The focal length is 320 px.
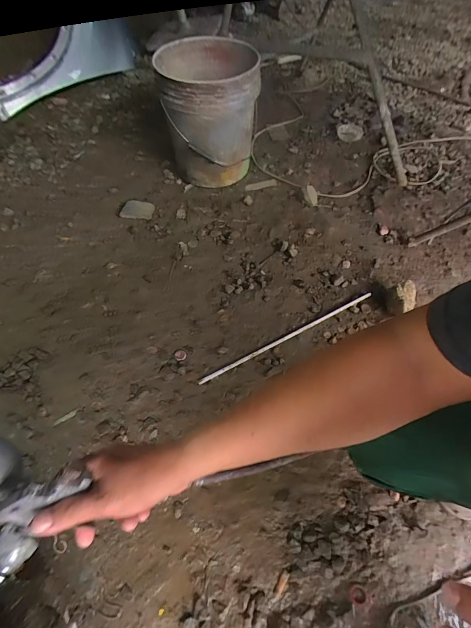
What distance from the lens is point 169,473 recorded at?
304mm

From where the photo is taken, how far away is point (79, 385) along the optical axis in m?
0.707

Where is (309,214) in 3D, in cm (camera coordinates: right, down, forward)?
(23.2, -31.1, 100.0)

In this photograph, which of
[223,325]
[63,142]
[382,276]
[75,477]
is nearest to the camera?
[75,477]

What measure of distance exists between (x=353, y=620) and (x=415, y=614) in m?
0.098

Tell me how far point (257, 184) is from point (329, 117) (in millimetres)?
526

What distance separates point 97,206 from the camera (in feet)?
3.335

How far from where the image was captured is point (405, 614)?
0.506 m

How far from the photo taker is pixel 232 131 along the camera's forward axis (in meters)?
0.906

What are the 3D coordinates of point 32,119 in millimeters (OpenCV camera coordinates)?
(-805, -769, 1268)

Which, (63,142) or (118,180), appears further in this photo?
(63,142)

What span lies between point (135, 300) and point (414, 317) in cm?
67.7

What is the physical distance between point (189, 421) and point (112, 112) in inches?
50.24

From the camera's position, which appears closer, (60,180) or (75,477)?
(75,477)

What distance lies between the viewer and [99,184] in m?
1.077

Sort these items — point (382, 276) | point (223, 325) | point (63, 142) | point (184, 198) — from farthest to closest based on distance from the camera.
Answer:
point (63, 142) → point (184, 198) → point (382, 276) → point (223, 325)

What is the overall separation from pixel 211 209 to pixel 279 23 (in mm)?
1347

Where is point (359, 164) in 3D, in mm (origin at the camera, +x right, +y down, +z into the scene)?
(441, -531, 1134)

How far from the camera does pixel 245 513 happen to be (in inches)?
22.78

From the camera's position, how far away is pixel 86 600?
521 mm

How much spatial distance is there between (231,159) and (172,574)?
102.3 cm

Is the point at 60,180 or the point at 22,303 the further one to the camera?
the point at 60,180

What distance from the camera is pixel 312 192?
3.344 ft
